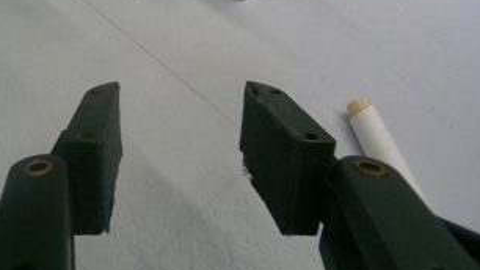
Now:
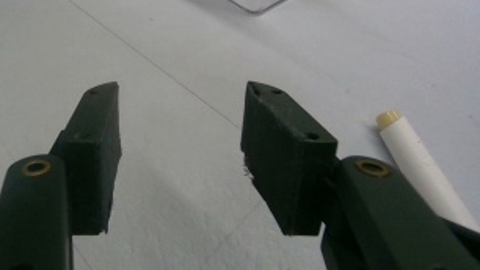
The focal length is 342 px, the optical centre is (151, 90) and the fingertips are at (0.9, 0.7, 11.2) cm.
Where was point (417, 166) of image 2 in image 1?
[381, 152]
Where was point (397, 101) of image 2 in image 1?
[367, 90]
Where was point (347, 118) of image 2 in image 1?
[320, 105]
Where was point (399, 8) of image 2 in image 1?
[375, 2]
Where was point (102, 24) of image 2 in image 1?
out of view
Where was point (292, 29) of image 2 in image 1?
[274, 16]
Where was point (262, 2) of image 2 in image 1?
out of view
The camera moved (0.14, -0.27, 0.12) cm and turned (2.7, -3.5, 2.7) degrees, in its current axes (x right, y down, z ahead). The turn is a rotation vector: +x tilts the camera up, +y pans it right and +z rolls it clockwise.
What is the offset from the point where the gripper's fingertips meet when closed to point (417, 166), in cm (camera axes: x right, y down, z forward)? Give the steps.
In image 1: (381, 152)
Lens distortion: small
Corrected for the turn = (381, 152) rotated by (-2.7, 3.5, -2.7) degrees = (418, 160)
Shift in y = 160 - 166 = -6 px, too small to triangulate
Estimated depth ≈ 14.2 cm
Right of the camera ≈ 11.2 cm
Down from the camera ≈ 3.2 cm
From the fingertips = (right, down, depth) - fingertips = (11.2, 3.2, 14.2) - (0.9, 0.7, 11.2) = (10.3, 2.5, 3.0) cm
Would the fingertips close on that exact spot? no
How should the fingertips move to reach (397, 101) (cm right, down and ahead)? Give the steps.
In image 1: (367, 90)
Lens distortion: small
Corrected for the turn = (367, 90) rotated by (-2.7, 3.5, -2.7) degrees = (398, 95)
Shift in y = 95 - 101 = -6 px, too small to triangulate
Estimated depth ≈ 17.5 cm
Right of the camera = (x - centre x) · depth / focal length = (397 - 151) · 17.5 / 342 = 12.6 cm
Down from the camera = (y - centre y) · depth / focal length = (101 - 90) · 17.5 / 342 = 0.6 cm
From the fingertips = (right, down, depth) - fingertips = (12.6, 0.6, 17.5) - (0.9, 0.7, 11.2) = (11.7, -0.1, 6.3) cm
Would the fingertips close on that exact spot? no
